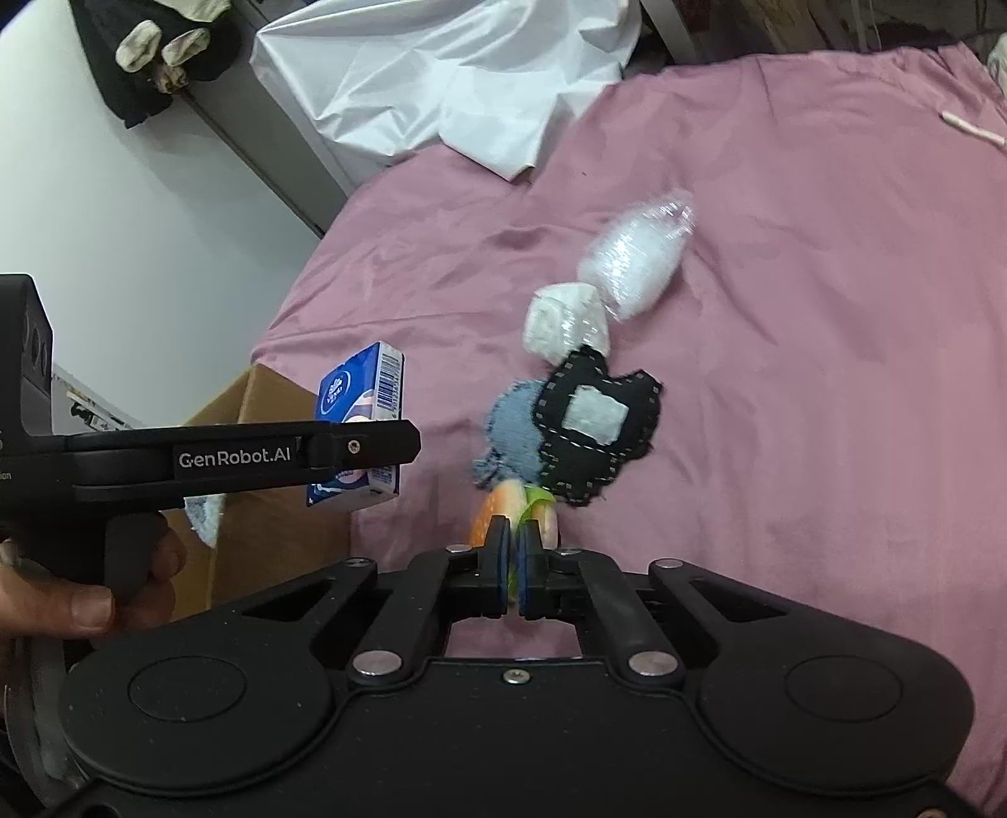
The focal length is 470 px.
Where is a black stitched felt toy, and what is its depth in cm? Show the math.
Position in the image: (578, 404)
Endpoints: (560, 497), (614, 378)
Span in the image = √((614 - 560)² + (497 - 378)²) = 131 px
Physical span ≈ 6.2 cm
Depth = focal length × physical span / span in the image = 470 × 6.2 / 131 = 22.2 cm
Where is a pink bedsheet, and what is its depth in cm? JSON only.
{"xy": [826, 345], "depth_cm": 18.7}
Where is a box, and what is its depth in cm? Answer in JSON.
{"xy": [362, 390], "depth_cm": 21.1}
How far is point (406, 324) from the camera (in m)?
0.37
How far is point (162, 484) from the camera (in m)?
0.10
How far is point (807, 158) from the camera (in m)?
0.25
